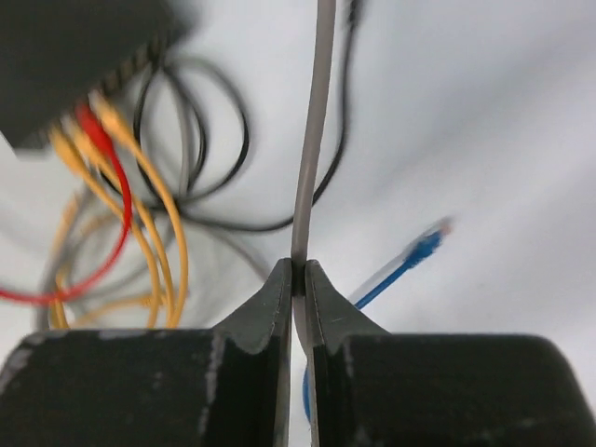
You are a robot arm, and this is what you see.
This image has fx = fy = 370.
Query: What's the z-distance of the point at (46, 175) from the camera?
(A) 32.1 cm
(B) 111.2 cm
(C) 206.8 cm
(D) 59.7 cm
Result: (A) 32.1 cm
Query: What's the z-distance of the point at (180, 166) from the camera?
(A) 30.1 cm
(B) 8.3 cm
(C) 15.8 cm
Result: (A) 30.1 cm
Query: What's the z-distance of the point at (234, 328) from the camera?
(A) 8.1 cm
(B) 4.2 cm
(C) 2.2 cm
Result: (A) 8.1 cm
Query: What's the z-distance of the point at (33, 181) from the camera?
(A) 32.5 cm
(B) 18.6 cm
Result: (A) 32.5 cm
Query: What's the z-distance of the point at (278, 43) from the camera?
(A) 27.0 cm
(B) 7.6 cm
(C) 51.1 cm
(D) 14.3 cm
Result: (A) 27.0 cm
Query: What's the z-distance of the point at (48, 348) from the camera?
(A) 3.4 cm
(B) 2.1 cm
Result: (A) 3.4 cm
